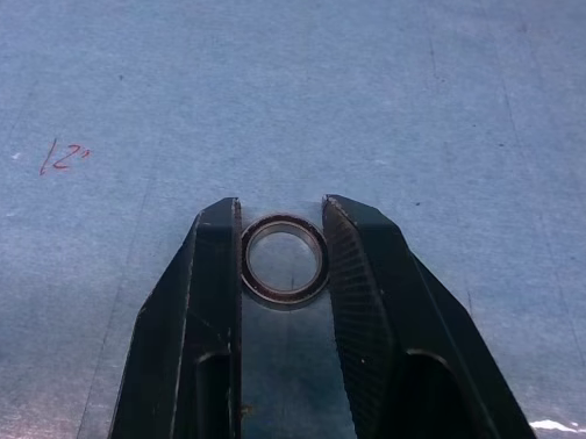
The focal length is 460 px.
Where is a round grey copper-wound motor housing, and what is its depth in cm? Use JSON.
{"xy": [278, 223], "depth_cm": 10.7}
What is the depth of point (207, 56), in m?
0.136
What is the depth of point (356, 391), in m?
0.074
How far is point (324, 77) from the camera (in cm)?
13.3
